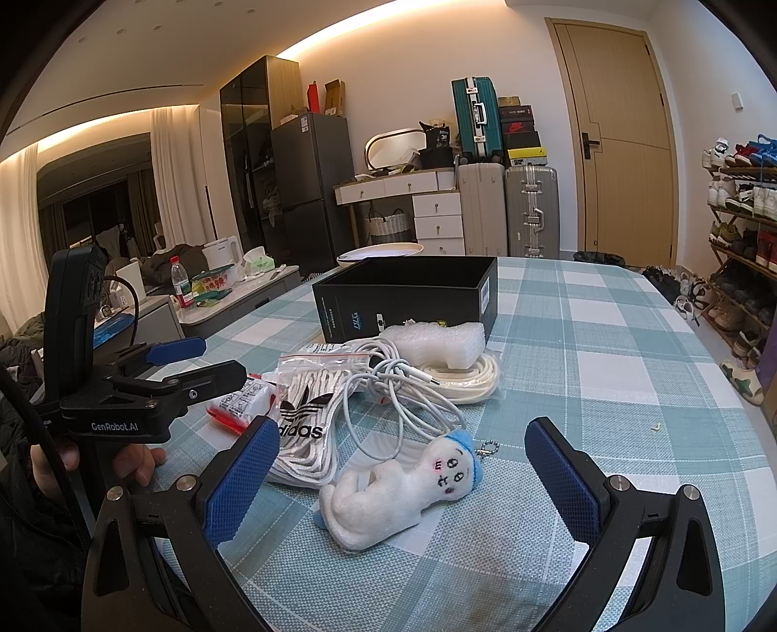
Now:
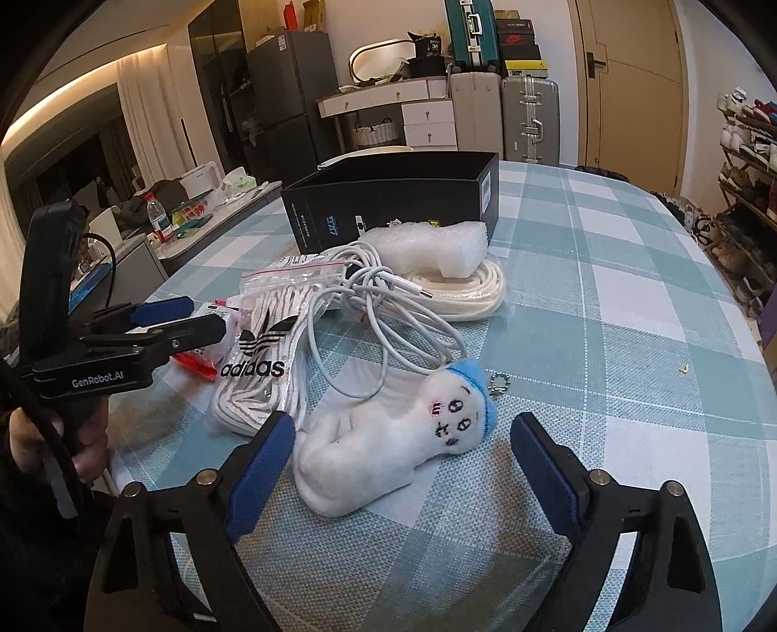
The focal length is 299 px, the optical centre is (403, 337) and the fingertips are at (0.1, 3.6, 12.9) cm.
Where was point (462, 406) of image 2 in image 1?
[457, 463]
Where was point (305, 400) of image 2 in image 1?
[336, 459]
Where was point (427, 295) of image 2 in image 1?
[436, 383]
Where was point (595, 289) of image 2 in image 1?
[578, 372]
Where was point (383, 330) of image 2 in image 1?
[402, 409]
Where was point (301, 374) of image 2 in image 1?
[333, 439]
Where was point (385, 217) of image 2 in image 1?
[402, 316]
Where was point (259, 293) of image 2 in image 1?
[295, 373]
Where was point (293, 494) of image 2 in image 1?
[322, 531]
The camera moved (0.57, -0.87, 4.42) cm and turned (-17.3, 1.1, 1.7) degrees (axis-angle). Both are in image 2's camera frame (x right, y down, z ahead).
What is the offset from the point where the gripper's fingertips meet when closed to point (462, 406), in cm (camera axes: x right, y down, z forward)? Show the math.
Same point in image 1: (457, 463)
Lens distortion: too large to triangulate
Depth ~ 11.6 cm
Right of the camera ~ 2.4 cm
Down from the camera ~ 2.8 cm
Offset = (right, down, depth) - fingertips = (2.4, 2.8, 11.6) - (0.1, 3.6, 12.9) = (2.3, -0.8, -1.3) cm
Would the fingertips close on that exact spot? maybe
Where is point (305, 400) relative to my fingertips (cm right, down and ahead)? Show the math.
Same point in image 1: (336, 459)
Lens distortion: too large to triangulate
Depth ~ 14.3 cm
Right of the camera ~ -5.0 cm
Down from the camera ~ 3.2 cm
Offset = (right, down, depth) - fingertips = (-5.0, 3.2, 14.3) - (0.1, 3.6, 12.9) = (-5.1, -0.4, 1.4) cm
Would the fingertips close on that exact spot? no
